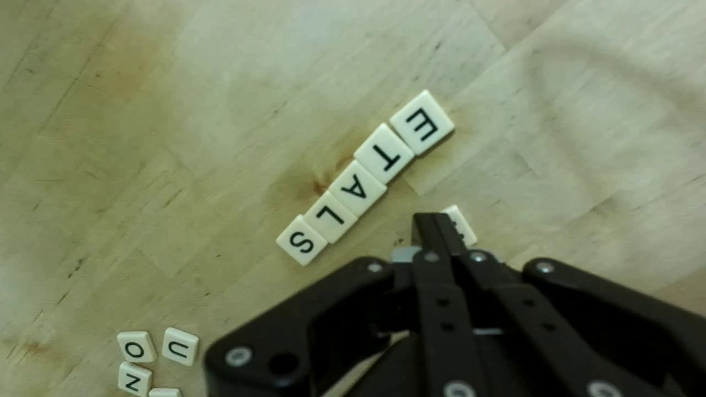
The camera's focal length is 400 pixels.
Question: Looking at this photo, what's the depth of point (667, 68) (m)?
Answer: It's 0.141 m away.

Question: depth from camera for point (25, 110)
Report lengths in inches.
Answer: That's 7.6 in.

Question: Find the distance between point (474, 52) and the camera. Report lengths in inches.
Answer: The camera is 5.9 in from point (474, 52).

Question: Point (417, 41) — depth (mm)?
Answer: The camera is 153 mm from point (417, 41).

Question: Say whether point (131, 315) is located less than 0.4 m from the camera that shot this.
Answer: yes

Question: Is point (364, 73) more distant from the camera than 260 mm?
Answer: no

